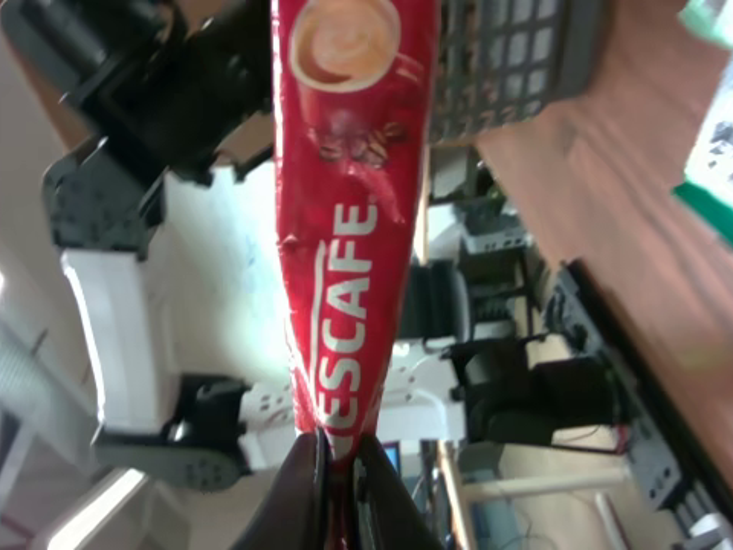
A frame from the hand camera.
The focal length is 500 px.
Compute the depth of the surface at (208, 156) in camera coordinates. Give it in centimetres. 29.4 centimetres
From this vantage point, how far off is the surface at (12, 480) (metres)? 2.434 metres
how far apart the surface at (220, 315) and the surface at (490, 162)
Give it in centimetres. 268.1 centimetres
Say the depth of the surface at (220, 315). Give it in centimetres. 319.0 centimetres
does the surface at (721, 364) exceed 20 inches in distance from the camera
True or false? False
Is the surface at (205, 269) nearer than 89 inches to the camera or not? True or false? False
